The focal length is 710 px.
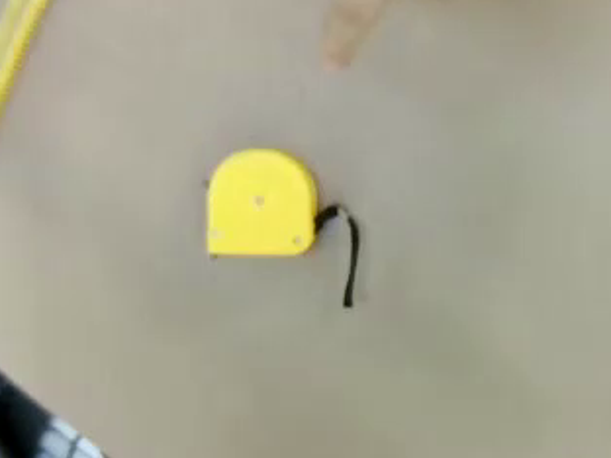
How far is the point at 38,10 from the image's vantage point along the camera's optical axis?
0.382m

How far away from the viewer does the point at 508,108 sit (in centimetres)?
33.2

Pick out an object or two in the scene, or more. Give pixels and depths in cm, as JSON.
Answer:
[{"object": "tape measure", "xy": [263, 204], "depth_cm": 34.2}, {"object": "black strap", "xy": [349, 261], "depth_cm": 35.8}]

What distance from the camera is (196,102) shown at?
0.368m

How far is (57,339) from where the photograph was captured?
0.406m

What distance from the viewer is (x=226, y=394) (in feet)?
1.271

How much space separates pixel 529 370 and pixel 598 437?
0.176 feet

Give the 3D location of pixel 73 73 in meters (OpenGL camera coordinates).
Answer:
(-0.132, 0.088, -0.384)

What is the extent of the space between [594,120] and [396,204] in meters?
0.106

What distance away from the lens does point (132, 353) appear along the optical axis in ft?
1.303

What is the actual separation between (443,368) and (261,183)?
0.433ft

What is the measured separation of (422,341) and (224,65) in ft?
0.571

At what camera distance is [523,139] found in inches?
13.07

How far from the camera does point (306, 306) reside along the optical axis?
36.9cm

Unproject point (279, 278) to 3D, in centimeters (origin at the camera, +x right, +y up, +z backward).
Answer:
(-1.4, -2.6, -36.9)
